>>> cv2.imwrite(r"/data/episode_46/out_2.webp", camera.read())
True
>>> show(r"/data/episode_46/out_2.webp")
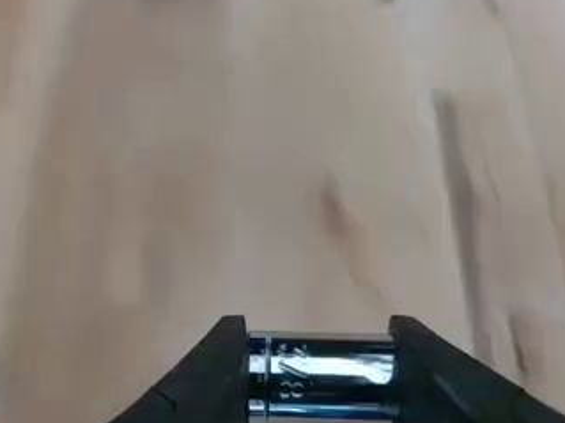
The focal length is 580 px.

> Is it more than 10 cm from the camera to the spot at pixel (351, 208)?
yes
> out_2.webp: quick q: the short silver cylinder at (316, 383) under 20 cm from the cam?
yes
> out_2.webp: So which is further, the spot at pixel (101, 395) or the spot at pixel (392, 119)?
the spot at pixel (392, 119)
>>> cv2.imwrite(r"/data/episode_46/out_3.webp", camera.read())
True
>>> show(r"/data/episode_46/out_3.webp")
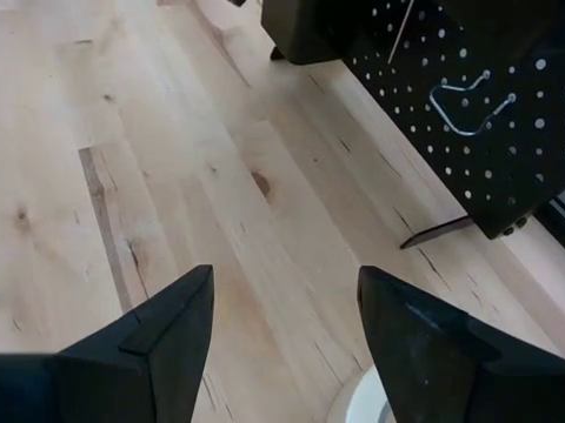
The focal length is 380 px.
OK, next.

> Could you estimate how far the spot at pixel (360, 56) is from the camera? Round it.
38 cm
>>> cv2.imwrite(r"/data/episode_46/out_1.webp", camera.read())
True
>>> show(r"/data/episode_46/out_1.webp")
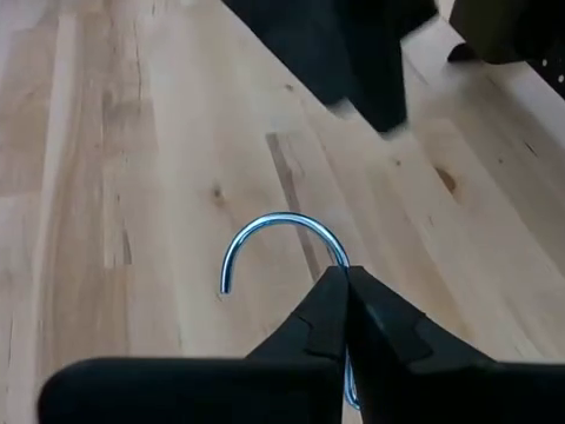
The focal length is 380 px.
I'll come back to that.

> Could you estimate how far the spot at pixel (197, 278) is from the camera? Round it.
26 cm
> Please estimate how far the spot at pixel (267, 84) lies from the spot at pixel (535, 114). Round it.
27 cm
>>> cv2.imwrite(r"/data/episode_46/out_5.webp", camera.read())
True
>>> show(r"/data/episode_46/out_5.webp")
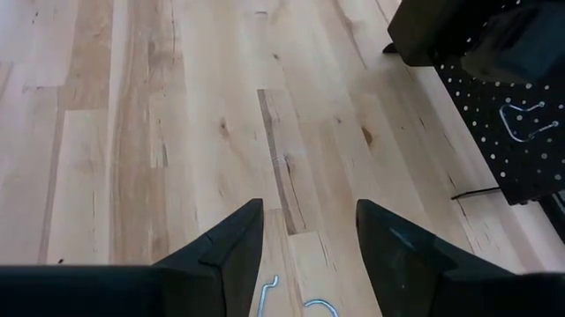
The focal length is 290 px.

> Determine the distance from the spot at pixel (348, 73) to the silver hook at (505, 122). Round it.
21 cm
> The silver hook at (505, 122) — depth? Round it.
34 cm
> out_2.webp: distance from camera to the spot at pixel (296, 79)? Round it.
25 cm
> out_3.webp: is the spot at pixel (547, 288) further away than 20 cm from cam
yes
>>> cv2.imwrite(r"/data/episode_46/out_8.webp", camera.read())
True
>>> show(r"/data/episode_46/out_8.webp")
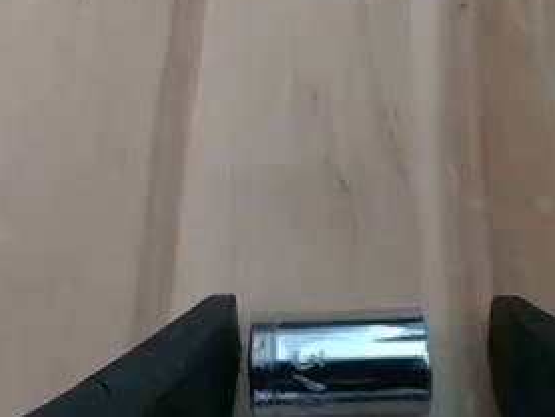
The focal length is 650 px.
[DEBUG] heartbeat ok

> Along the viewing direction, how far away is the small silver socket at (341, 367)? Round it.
9 cm
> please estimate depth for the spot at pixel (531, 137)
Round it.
12 cm
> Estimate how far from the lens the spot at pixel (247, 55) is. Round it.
13 cm
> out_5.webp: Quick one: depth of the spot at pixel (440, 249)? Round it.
7 cm
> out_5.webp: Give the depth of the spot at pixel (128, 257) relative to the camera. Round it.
26 cm
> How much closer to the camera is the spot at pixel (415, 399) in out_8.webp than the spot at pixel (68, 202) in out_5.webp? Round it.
18 cm
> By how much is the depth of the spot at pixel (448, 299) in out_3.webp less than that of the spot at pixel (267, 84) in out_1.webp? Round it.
8 cm
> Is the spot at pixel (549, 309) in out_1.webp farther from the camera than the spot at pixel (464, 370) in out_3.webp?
yes
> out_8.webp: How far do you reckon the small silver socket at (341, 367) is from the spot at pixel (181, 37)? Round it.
8 cm
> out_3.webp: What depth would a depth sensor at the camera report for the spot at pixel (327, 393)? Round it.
24 cm
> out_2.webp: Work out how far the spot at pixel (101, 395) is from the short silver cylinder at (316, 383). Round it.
12 cm
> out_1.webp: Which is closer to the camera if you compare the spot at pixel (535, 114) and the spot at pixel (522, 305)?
the spot at pixel (522, 305)
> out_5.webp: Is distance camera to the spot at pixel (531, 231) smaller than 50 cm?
yes
